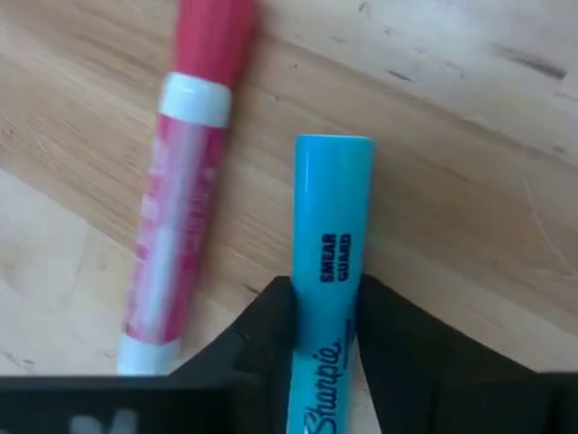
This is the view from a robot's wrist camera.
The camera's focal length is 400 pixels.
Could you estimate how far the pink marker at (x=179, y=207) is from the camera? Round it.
Around 9 cm.
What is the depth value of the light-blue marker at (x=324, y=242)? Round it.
Around 8 cm.
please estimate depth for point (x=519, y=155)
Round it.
Around 8 cm.
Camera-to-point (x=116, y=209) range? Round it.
Around 11 cm.
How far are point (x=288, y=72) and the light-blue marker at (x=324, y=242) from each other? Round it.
Around 4 cm.
